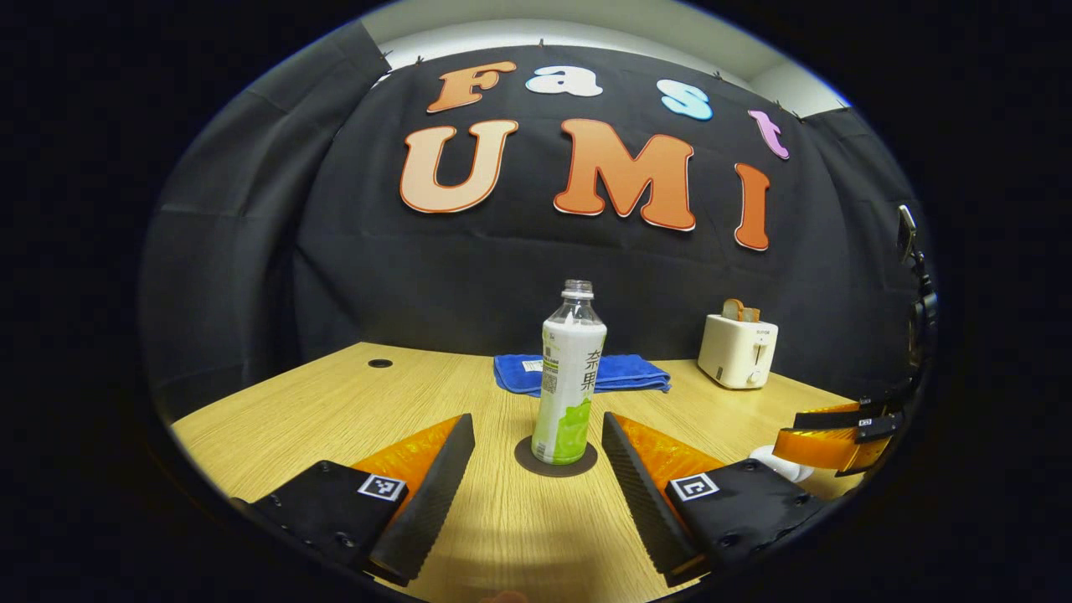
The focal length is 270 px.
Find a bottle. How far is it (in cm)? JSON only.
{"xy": [570, 377], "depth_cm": 22.1}
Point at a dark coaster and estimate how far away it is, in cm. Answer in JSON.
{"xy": [558, 469], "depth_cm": 22.5}
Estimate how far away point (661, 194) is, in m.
0.59
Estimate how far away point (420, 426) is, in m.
0.29
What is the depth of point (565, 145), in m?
0.57
